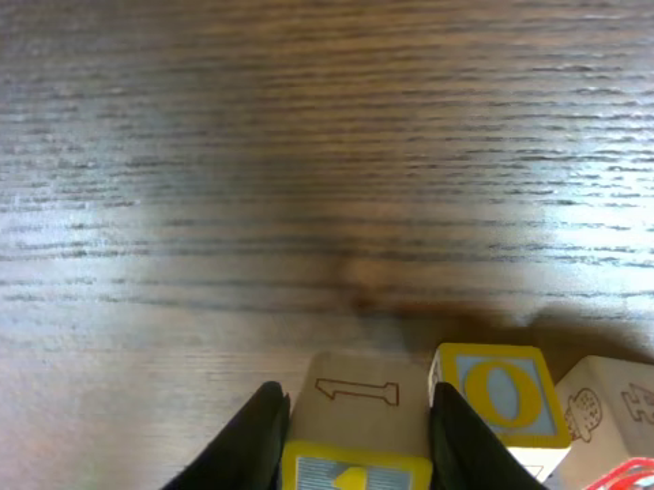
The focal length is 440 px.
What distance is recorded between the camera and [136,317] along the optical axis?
0.415 ft

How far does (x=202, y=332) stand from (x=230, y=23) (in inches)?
3.34

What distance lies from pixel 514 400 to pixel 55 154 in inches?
4.67

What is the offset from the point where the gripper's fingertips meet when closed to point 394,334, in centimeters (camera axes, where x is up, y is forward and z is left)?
(0.9, 3.0, -1.3)

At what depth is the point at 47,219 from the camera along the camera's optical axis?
105 millimetres

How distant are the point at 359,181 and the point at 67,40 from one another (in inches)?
2.29

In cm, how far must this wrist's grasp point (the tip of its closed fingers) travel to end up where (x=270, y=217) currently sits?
4.5

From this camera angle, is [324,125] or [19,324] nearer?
[324,125]

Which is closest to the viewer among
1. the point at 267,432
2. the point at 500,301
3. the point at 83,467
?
the point at 267,432

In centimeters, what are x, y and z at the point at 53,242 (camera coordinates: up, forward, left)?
(0.1, 11.0, 6.5)

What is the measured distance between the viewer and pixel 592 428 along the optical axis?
0.115m

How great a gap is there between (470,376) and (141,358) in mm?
98

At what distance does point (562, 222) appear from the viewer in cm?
9.6

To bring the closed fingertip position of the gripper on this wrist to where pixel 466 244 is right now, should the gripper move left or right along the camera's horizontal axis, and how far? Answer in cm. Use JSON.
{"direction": "right", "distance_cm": 2.7}

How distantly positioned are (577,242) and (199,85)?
8.8cm

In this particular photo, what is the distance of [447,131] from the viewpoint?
3.32 inches

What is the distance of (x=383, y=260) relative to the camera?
4.20 inches

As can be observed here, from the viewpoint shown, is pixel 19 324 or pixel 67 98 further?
pixel 19 324

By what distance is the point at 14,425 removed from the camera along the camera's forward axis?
0.171m

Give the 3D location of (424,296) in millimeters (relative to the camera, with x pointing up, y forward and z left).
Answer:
(-13, 114, -26)

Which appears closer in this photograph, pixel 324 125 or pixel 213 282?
pixel 324 125

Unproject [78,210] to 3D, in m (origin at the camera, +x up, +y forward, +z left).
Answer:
(0.008, 0.103, 0.056)

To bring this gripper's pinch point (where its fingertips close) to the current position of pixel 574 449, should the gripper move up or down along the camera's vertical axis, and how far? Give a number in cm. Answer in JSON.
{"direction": "down", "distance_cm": 2.3}

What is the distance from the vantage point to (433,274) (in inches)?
4.28

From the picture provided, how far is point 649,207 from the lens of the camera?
9.2 cm

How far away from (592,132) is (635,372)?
0.261 feet

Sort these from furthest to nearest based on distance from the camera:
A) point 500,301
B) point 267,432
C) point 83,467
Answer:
point 83,467
point 500,301
point 267,432
